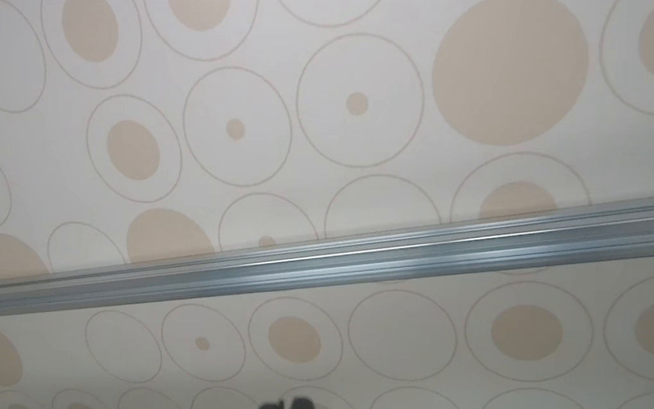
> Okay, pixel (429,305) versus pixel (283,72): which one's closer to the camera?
pixel (283,72)
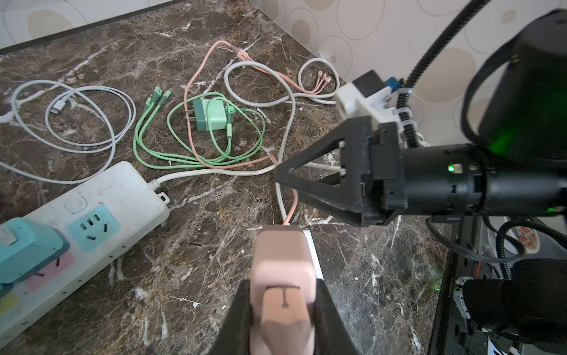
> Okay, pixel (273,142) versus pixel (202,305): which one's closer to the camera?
pixel (202,305)
